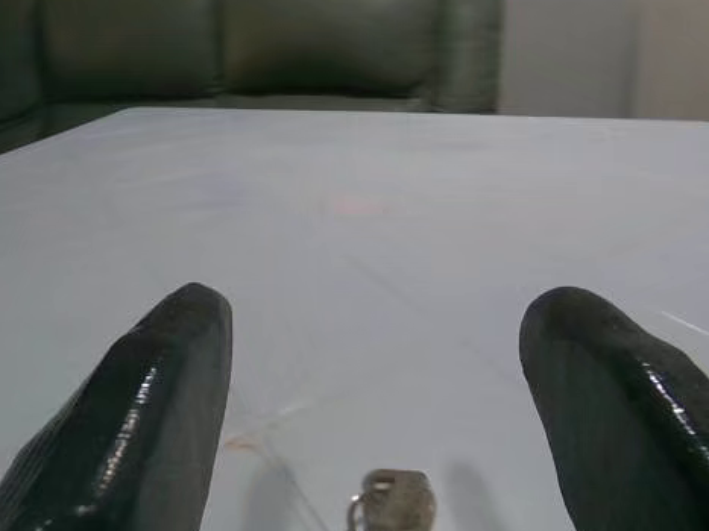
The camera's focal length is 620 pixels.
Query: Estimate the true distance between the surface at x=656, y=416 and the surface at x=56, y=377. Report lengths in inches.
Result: Somewhere around 9.9in.
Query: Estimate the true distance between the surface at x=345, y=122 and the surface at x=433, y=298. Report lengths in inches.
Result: Somewhere around 22.4in.
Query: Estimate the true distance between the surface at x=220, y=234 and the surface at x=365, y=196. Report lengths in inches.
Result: Somewhere around 5.0in.
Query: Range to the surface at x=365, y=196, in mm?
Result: Estimated at 486mm.
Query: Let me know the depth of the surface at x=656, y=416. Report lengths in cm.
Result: The camera is 6.7cm from the surface at x=656, y=416.
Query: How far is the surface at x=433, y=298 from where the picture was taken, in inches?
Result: 12.9in, roughly.
